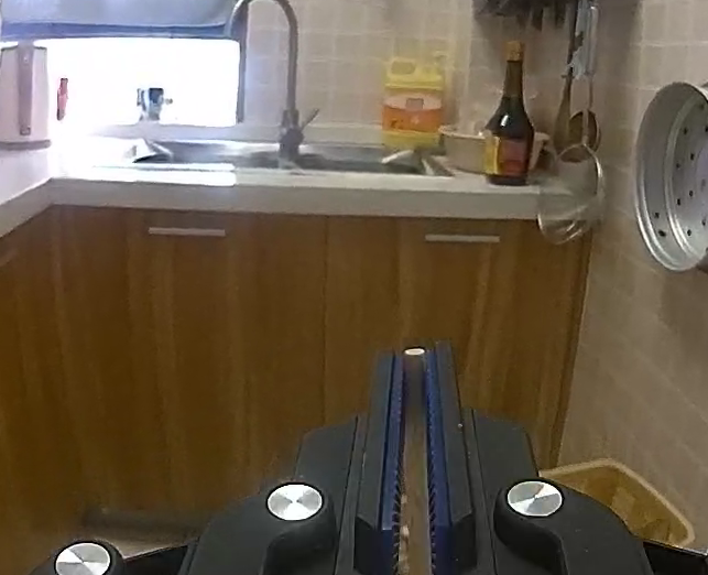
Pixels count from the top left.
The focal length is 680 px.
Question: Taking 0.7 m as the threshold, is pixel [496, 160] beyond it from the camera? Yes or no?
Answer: Yes.

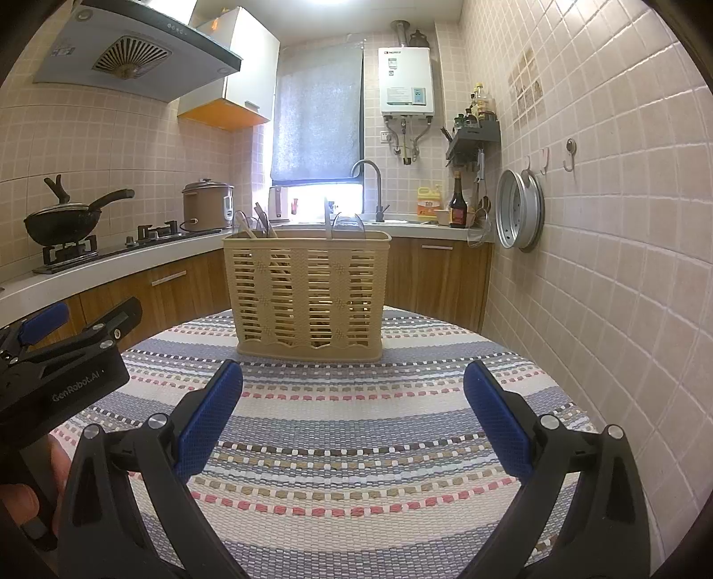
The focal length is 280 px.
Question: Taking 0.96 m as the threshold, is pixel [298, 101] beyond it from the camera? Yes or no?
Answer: Yes.

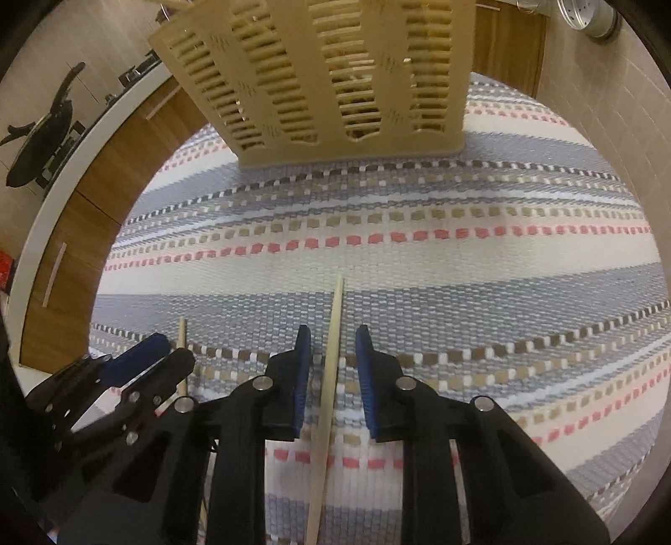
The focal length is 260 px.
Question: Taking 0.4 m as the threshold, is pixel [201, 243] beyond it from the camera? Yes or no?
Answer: No.

